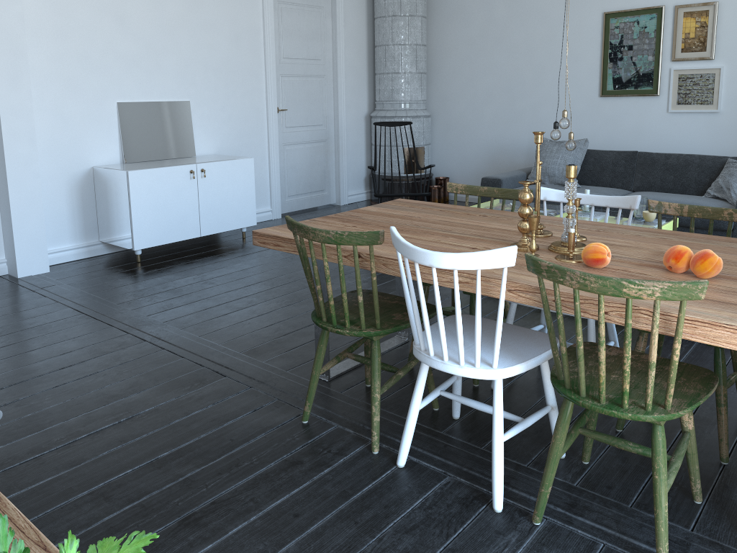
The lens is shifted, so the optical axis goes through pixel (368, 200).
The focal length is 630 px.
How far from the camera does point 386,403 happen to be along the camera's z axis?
2642 millimetres

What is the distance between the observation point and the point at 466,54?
7.26m

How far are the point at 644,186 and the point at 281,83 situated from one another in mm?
3692

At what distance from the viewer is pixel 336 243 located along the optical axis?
218 cm

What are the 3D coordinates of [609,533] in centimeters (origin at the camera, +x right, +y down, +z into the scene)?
(70, 97, 184)

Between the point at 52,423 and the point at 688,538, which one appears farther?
the point at 52,423

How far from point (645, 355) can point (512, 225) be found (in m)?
0.84

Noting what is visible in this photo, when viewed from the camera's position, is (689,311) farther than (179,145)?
No

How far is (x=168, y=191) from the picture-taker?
16.5 ft

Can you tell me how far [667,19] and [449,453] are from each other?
5059 millimetres

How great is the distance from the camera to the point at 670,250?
1.96 metres

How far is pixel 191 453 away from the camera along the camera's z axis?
230 cm

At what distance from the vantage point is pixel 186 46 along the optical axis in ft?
18.6

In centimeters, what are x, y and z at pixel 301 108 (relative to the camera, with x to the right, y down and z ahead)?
(-72, -100, 687)

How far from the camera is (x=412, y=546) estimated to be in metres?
1.81

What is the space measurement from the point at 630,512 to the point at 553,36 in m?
5.46

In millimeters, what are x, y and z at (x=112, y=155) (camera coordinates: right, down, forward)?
(-2111, -371, 5230)

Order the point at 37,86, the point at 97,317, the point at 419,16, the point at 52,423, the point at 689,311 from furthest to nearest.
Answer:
the point at 419,16 > the point at 37,86 > the point at 97,317 > the point at 52,423 > the point at 689,311

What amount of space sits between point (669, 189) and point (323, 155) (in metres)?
3.57

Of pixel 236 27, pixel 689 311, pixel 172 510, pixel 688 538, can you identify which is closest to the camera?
pixel 689 311

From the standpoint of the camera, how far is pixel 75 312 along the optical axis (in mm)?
3823

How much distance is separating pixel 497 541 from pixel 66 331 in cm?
267

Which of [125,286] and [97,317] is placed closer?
[97,317]
